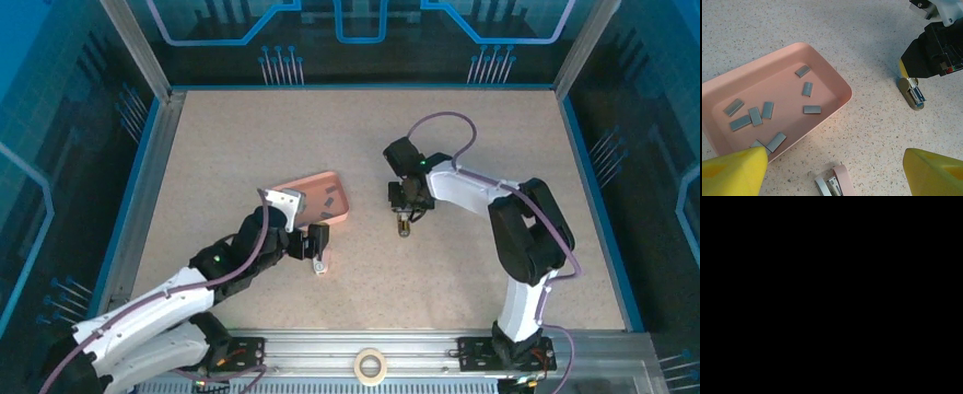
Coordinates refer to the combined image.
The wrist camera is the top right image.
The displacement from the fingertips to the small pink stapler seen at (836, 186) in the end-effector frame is 0.3 centimetres to the right, 10.8 centimetres down and 5.4 centimetres forward.
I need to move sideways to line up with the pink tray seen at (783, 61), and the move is 8.5 centimetres to the left.
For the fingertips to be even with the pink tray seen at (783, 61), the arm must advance 19.1 centimetres.
